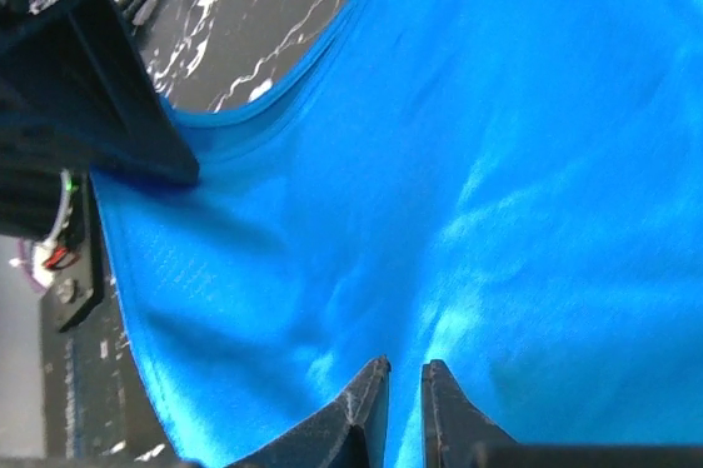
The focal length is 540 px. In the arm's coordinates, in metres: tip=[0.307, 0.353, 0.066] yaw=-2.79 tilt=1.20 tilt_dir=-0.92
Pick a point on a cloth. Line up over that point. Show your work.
Cloth: at (596, 199)
Where the gripper would land: (483, 380)
Gap right in the picture ≈ 0.044 m
Gap up in the picture ≈ 0.053 m
Picture right, in the arm's axes = (cos(yaw), sin(yaw)) = (cos(-2.79), sin(-2.79)) = (-0.939, -0.344)
Picture up, in the arm's axes = (-sin(yaw), cos(yaw)) = (0.344, -0.939)
Move = gap right × picture right + gap up × picture up = 0.044 × (-0.939, -0.344) + 0.053 × (0.344, -0.939) = (-0.023, -0.065) m
Goal = tip + move = (0.307, 0.353) + (-0.023, -0.065) = (0.284, 0.288) m
Length of the move = √((-0.023)² + (-0.065)²) = 0.069 m
Lined up to begin with (within 0.02 m)? 0.069 ≥ 0.02, so no
